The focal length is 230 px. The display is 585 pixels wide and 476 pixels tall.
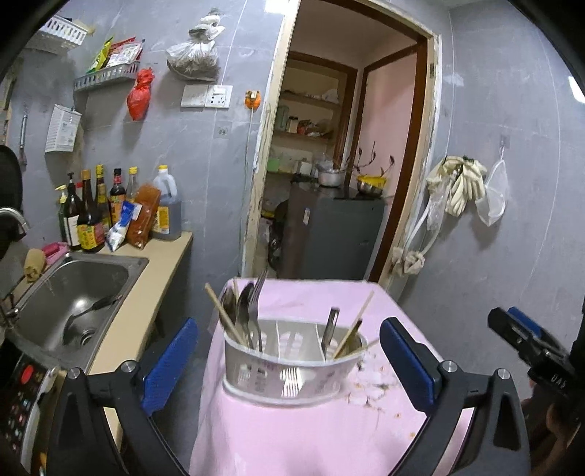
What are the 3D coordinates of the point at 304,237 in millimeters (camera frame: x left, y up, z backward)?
(-97, 111, -1382)

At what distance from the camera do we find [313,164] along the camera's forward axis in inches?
77.77

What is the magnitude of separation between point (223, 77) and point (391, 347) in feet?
2.78

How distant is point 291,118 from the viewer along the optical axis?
1.81 meters

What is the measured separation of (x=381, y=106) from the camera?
1343 millimetres

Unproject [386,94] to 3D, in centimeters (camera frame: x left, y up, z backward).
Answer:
(-73.5, 120.6, -125.7)

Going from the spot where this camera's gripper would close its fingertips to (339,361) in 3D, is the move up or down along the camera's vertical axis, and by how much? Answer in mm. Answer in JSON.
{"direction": "down", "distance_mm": 93}

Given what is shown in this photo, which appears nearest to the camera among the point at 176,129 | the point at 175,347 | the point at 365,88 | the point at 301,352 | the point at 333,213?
the point at 175,347

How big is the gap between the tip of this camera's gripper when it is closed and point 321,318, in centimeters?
38.5

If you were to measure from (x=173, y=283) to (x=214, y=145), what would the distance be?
58.4 centimetres

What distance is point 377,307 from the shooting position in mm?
577

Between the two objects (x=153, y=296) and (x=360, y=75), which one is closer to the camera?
(x=153, y=296)

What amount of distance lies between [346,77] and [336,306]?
2.19m

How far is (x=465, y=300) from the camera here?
711mm

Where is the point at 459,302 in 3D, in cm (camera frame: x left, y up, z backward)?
(-72.7, -20.4, -74.5)

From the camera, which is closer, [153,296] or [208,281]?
[153,296]

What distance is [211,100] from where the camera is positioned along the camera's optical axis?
594 millimetres

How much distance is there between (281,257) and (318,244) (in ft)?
1.86

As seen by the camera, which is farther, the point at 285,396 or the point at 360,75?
the point at 360,75

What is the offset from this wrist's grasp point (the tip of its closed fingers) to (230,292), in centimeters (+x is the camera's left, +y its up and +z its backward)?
(6.6, -0.8, -11.7)

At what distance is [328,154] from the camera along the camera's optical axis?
79.98 inches

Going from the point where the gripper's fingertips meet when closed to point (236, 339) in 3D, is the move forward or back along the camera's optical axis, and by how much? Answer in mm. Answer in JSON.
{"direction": "forward", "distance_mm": 120}

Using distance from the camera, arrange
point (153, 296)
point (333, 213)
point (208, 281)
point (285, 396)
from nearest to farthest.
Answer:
point (285, 396)
point (153, 296)
point (208, 281)
point (333, 213)

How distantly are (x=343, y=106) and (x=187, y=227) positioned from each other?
1.83 m

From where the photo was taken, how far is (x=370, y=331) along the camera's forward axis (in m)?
0.48

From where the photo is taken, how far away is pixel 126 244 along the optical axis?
0.62m

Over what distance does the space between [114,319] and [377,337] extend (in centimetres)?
57.8
